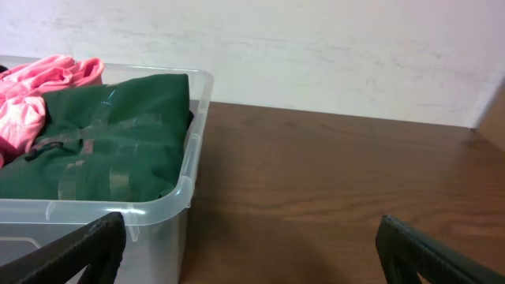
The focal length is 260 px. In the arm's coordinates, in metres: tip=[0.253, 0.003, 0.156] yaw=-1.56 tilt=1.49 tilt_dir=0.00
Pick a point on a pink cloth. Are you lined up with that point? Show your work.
Pink cloth: pixel (57, 73)
Where the gripper would land if lowered vertically: below the image
Error right in the image: about -0.206 m
Error up in the image: about 0.202 m
Image right, in the arm's axes = (cos(yaw), sin(yaw)) = (cos(-1.56), sin(-1.56)) = (0.011, -1.000)
Image up, in the arm's axes = (-sin(yaw), cos(yaw)) = (1.000, 0.011)
Move = error right * image right + error up * image up = -0.206 * (0.011, -1.000) + 0.202 * (1.000, 0.011) = (0.200, 0.208) m
Target = tip + move = (0.253, 0.003) + (0.200, 0.208) = (0.453, 0.211) m
Distance to move = sqrt(0.200^2 + 0.208^2) = 0.289 m
Lined up (within 0.02 m)? 0.289 >= 0.02, so no
